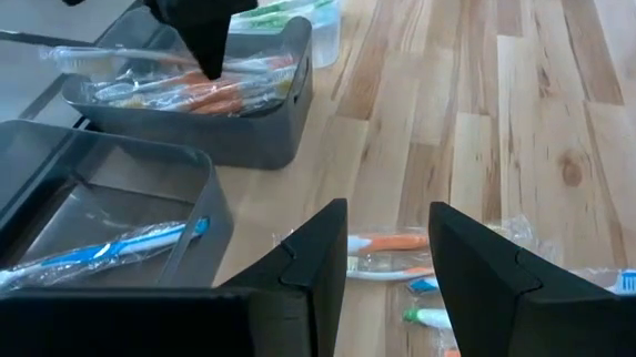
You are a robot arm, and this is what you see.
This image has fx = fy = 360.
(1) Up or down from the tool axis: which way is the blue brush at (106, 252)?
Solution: To aim directly at the blue brush at (106, 252), the end effector must shift, in its own frame, down.
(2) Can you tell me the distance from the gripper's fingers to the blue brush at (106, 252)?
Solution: From the end effector fingertips to the blue brush at (106, 252) it is 27.5 cm.
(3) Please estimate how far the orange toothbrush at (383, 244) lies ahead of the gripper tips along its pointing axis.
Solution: Moving straight along its axis, the tool tip reaches the level of the orange toothbrush at (383, 244) after 15.9 cm.
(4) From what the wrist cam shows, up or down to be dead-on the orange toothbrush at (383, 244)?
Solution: Seen from the hand camera, aiming at the orange toothbrush at (383, 244) calls for a shift down.
